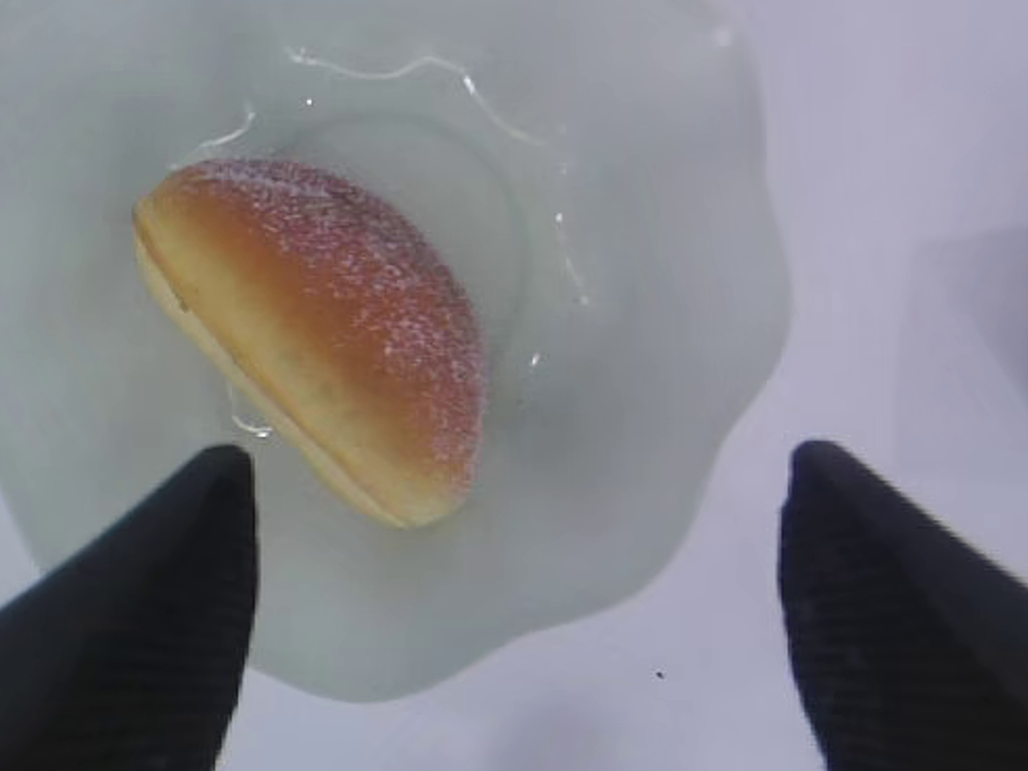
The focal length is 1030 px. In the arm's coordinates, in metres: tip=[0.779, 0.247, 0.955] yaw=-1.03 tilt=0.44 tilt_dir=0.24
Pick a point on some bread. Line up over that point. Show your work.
Bread: at (318, 331)
Spot straight below the gripper: (437, 401)
Offset right in the image ≈ -0.028 m
Offset up in the image ≈ 0.017 m
Image right, in the arm's axes = (cos(yaw), sin(yaw)) = (cos(-1.03), sin(-1.03)) = (0.515, -0.857)
Image up, in the arm's axes = (-sin(yaw), cos(yaw)) = (0.857, 0.515)
Move = offset right × image right + offset up × image up = -0.028 × (0.515, -0.857) + 0.017 × (0.857, 0.515) = (0.000, 0.033) m
Target = tip + move = (0.779, 0.247) + (0.000, 0.033) = (0.779, 0.280) m
Distance to move = √(0.000² + 0.033²) = 0.033 m
Lined up before the move (within 0.02 m)? 0.033 ≥ 0.02, so no
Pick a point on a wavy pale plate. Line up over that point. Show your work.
Wavy pale plate: at (648, 301)
Spot straight below the gripper: (437, 401)
Offset right in the image ≈ 0.066 m
Offset up in the image ≈ 0.024 m
Image right, in the arm's axes = (cos(yaw), sin(yaw)) = (cos(-1.03), sin(-1.03)) = (0.515, -0.857)
Image up, in the arm's axes = (-sin(yaw), cos(yaw)) = (0.857, 0.515)
Move = offset right × image right + offset up × image up = 0.066 × (0.515, -0.857) + 0.024 × (0.857, 0.515) = (0.055, -0.044) m
Target = tip + move = (0.779, 0.247) + (0.055, -0.044) = (0.834, 0.203) m
Distance to move = √(0.055² + (-0.044)²) = 0.070 m
Lined up before the move (within 0.02 m)? 0.070 ≥ 0.02, so no
